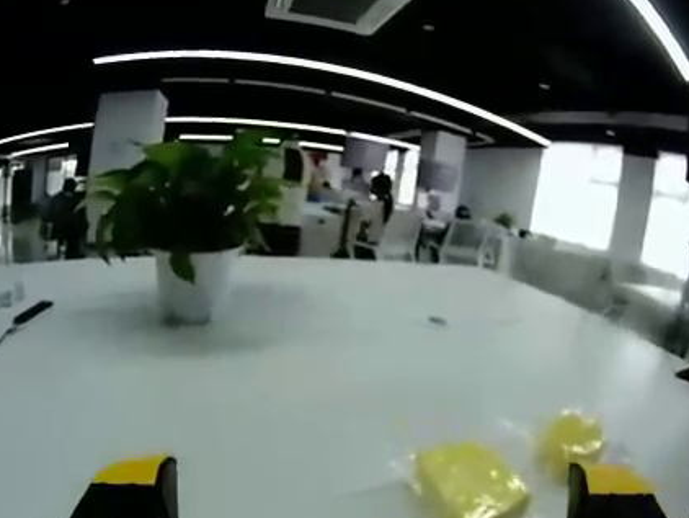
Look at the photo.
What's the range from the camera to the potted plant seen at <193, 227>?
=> 1.6 feet
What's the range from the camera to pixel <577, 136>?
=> 14.6 feet
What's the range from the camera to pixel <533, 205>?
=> 17.6 feet
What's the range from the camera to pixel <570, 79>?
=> 9.8 feet
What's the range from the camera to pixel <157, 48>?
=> 9.9 feet
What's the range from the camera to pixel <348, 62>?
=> 12.3 feet
